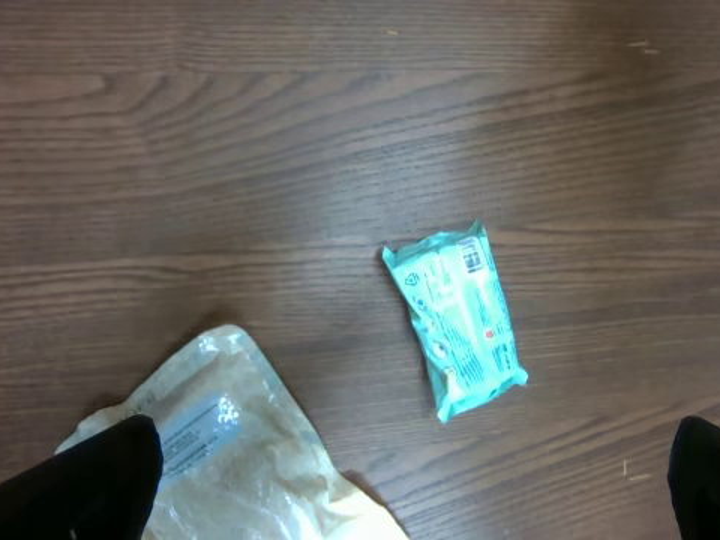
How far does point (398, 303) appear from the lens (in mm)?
364

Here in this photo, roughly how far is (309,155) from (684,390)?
370 millimetres

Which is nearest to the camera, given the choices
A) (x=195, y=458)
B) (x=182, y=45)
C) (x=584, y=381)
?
(x=195, y=458)

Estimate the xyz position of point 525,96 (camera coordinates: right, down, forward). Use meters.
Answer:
(0.130, -0.136, 0.371)

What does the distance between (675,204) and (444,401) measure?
260mm

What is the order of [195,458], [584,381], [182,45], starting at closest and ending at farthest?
[195,458], [182,45], [584,381]

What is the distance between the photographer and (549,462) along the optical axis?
0.381 m

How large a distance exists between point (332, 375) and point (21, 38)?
0.988 ft

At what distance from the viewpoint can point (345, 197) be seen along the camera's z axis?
358 mm

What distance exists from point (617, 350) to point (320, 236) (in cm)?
26.0

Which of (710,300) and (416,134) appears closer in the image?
(416,134)

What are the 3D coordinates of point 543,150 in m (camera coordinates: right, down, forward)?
(0.146, -0.095, 0.374)

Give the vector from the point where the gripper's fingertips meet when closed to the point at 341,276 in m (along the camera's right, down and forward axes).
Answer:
(-0.021, -0.029, 0.264)

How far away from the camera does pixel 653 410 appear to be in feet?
1.281

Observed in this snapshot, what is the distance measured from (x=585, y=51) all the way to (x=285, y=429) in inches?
14.58

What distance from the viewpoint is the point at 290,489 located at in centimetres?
33.1

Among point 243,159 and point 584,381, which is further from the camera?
point 584,381

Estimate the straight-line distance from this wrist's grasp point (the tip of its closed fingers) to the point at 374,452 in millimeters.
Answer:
290

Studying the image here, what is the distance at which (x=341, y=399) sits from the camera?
362 millimetres

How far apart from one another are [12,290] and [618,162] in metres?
0.451

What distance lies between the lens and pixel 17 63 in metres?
0.334

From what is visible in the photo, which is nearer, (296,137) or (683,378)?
(296,137)

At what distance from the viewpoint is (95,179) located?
1.117 feet

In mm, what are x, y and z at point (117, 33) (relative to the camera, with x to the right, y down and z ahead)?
(-160, -157, 340)

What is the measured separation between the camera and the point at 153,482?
0.098m

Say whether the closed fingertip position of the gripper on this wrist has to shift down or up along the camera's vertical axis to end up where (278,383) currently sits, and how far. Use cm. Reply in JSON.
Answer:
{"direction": "down", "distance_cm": 4.5}

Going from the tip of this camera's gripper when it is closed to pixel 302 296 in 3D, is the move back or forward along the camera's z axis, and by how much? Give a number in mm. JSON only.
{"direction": "forward", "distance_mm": 262}
